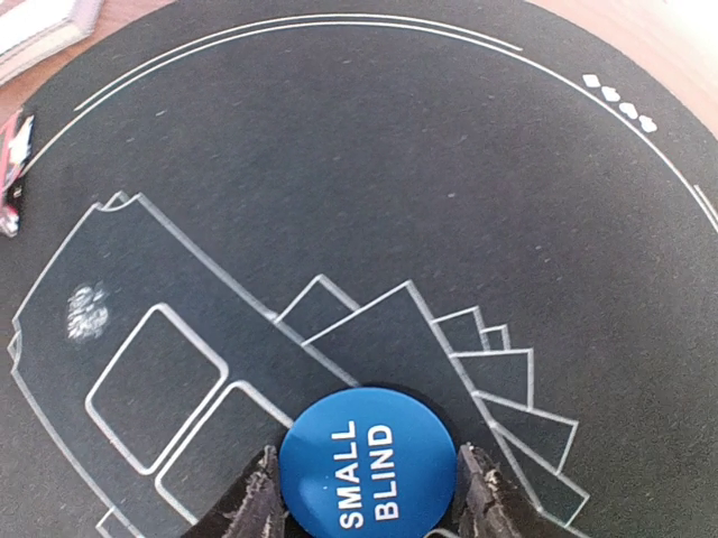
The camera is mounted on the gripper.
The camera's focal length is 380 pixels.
**quick q: the point at 487,352 under 0.04 m from the cam? (Y/N)**
N

**What's the camera's distance to the point at 429,246 in meters?**
Approximately 0.113 m

**depth from camera for the point at 157,50
(Unit: meters)**
Approximately 0.139 m

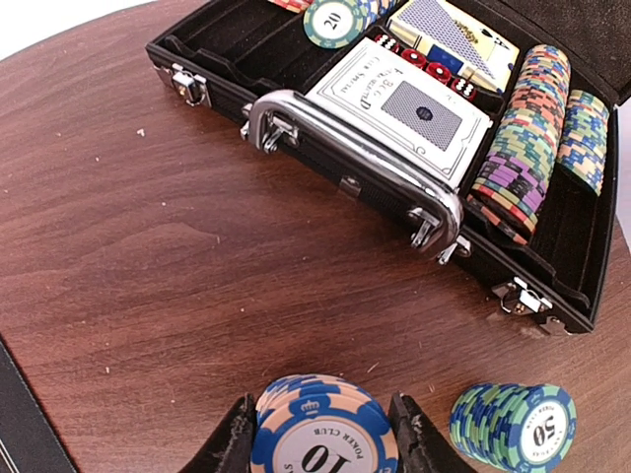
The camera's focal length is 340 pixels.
**quick q: the point at 476,381 under 0.4 m from the cam? (Y/N)**
Y

**What's the camera's distance to the point at 153,452 in meters?**
Approximately 0.122 m

**depth from camera for the point at 144,353
(Unit: meters)**
Approximately 0.138 m

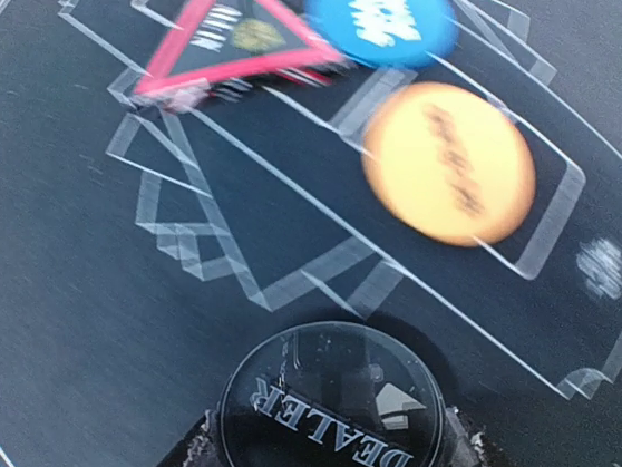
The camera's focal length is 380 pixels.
**quick q: the point at 152,69 under 0.21 m from the cam? (Y/N)**
Y

**What's the camera's distance to the point at 392,407 in meters?**
Approximately 0.076 m

**depth from camera for the point at 151,23
(Unit: meters)**
Approximately 0.122 m

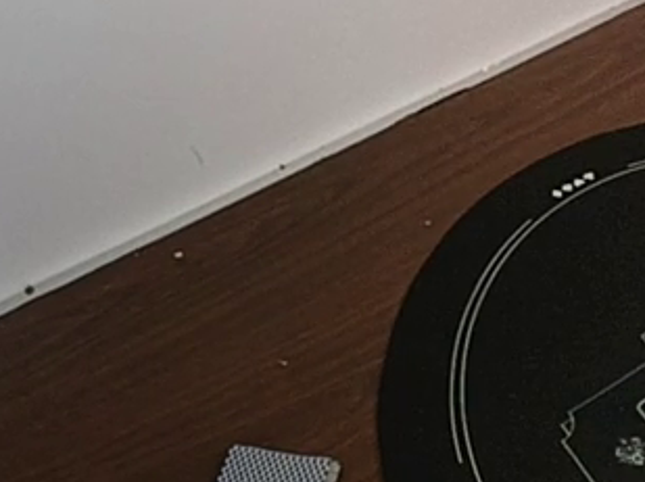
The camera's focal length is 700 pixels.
**quick q: the point at 209,161 under 1 m from the cam? (Y/N)**
Y

**What's the camera's distance to the point at 247,301 in meters?**
Approximately 0.522 m

**depth from camera for the point at 504,182
(Unit: meters)**
Approximately 0.550 m

